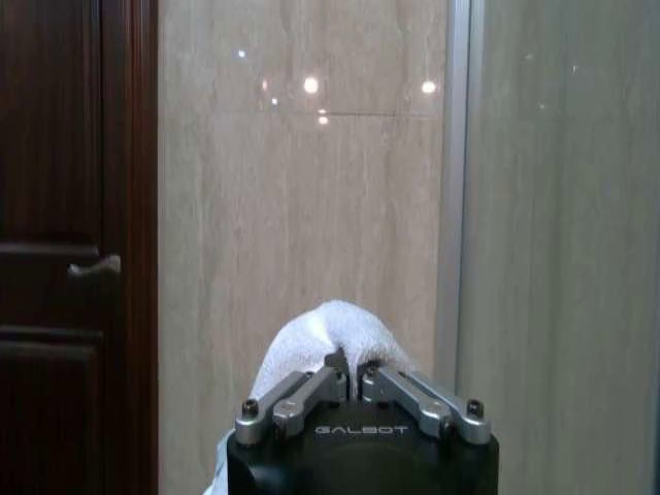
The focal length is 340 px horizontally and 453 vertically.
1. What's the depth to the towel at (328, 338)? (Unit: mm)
199 mm or so.
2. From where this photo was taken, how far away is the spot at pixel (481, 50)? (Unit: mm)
Approximately 496 mm.
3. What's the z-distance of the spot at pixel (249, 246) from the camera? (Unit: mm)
573 mm.
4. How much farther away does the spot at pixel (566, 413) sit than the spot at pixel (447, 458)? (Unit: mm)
Close to 406 mm.
